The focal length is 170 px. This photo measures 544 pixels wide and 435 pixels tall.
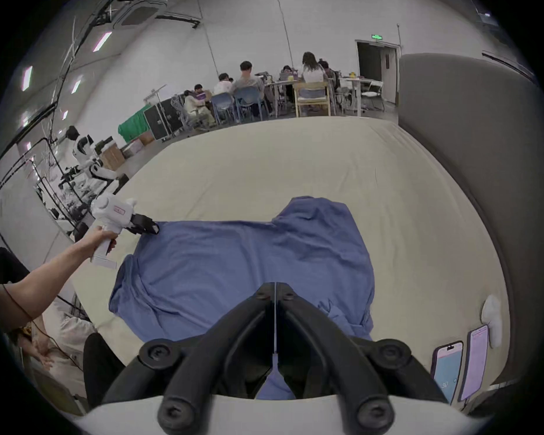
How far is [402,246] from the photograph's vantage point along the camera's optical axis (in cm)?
28.6

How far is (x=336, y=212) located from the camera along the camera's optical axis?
35.6 centimetres

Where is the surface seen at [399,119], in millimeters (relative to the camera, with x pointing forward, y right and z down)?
(774, 862, -665)

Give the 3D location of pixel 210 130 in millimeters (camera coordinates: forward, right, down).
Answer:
(3514, -1510, -2115)

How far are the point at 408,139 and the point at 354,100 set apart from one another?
3.18 m

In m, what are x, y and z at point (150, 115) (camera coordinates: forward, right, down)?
(3.600, -3.774, -3.135)

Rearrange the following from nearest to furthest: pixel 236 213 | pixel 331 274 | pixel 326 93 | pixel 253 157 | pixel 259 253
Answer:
1. pixel 331 274
2. pixel 259 253
3. pixel 236 213
4. pixel 253 157
5. pixel 326 93

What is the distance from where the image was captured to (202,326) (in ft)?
0.82

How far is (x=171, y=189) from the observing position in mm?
653

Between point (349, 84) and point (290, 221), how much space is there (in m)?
3.84

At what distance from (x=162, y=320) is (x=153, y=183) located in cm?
79.7

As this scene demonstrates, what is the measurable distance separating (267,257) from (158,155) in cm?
151.7

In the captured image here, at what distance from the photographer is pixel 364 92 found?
9.540 feet

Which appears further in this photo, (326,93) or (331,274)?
(326,93)

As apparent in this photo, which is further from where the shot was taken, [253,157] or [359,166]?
[253,157]

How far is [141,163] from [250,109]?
324.8cm

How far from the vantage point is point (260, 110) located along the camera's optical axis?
8.913 ft

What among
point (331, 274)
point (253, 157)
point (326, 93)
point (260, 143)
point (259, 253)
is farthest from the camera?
point (326, 93)

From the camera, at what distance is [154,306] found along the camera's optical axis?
282mm

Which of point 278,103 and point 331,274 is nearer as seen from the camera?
point 331,274

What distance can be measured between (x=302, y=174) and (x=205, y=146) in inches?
31.17

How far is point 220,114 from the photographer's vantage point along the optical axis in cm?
339.1

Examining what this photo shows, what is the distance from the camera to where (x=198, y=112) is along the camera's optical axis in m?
3.03
